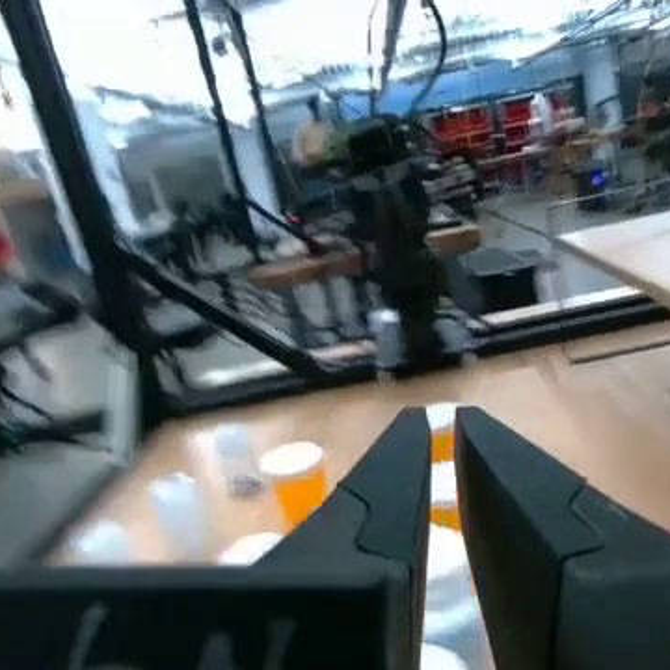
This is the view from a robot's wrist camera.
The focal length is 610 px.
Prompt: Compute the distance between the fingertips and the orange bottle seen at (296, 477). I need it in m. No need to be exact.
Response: 0.35

